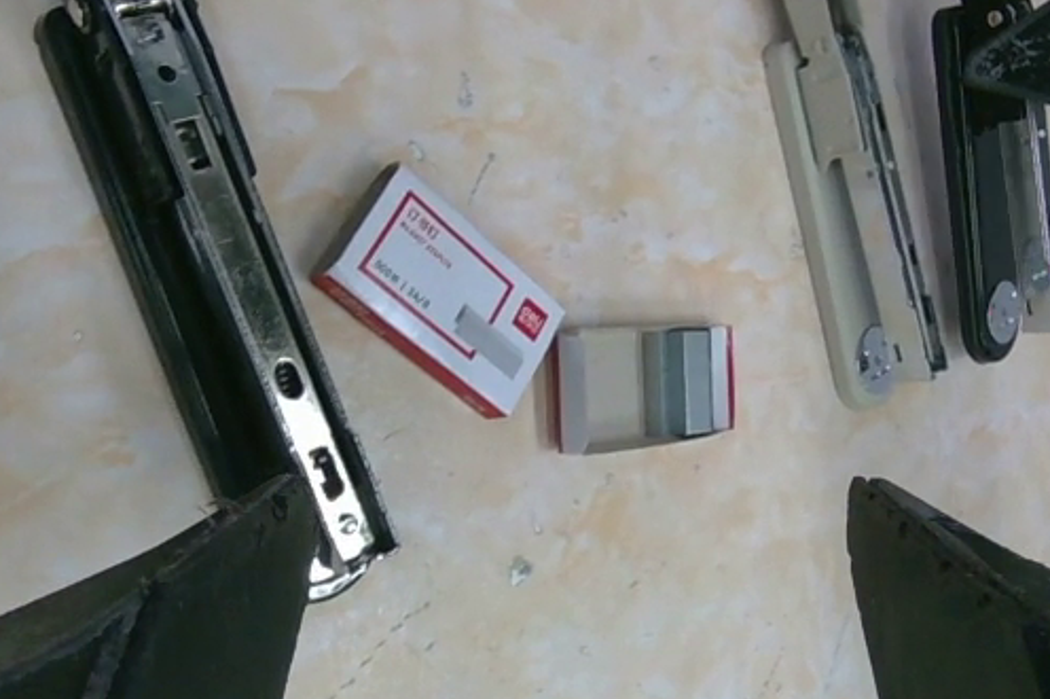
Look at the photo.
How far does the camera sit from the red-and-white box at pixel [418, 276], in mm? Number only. 247
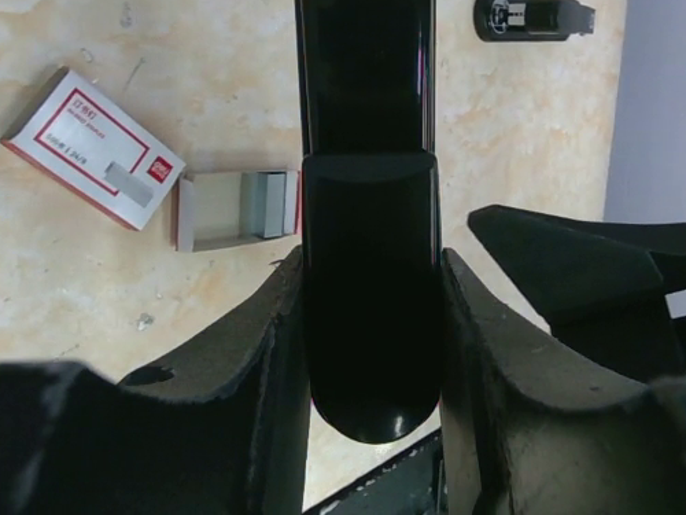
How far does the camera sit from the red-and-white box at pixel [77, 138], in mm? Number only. 243
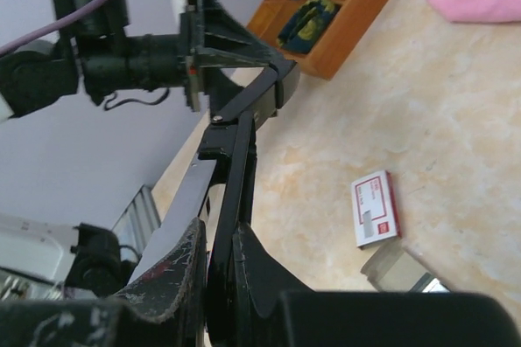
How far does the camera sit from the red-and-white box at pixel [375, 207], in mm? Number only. 345
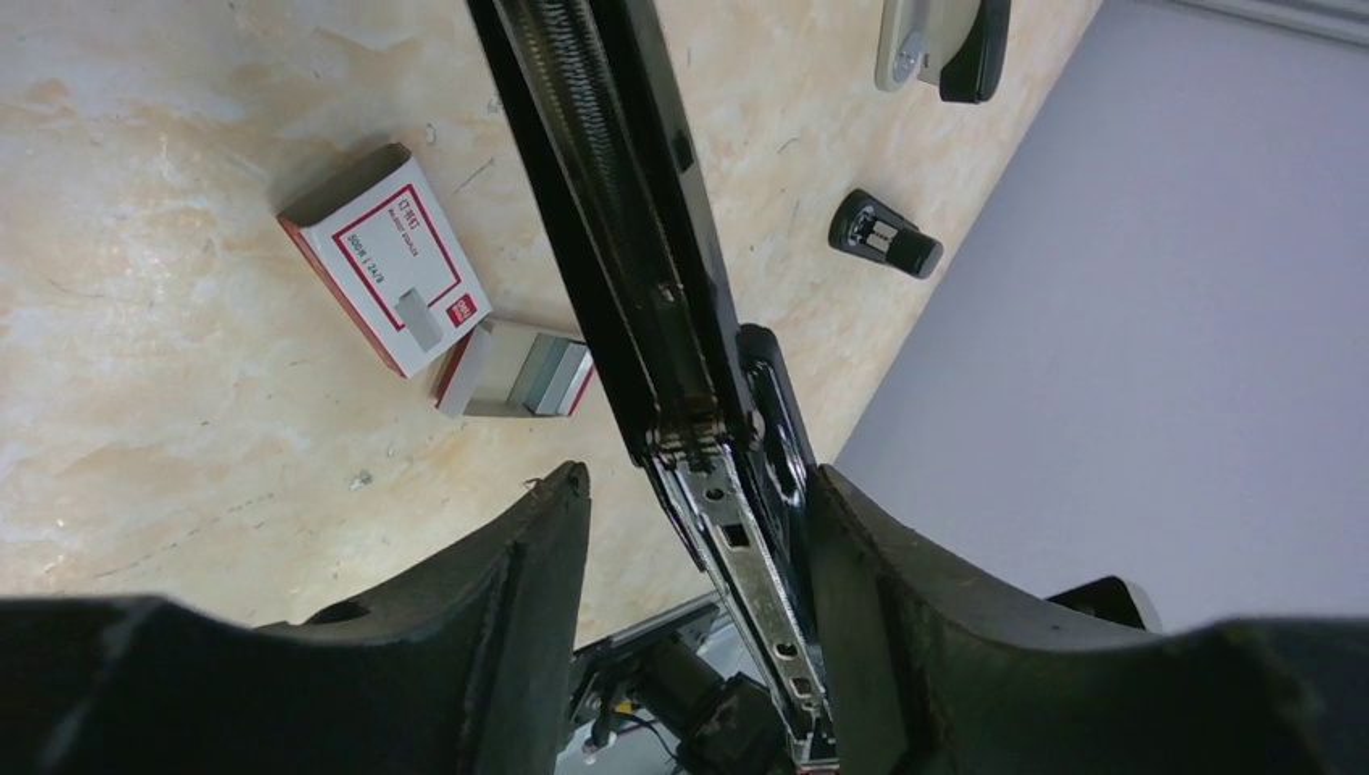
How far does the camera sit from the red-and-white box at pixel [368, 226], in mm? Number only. 194
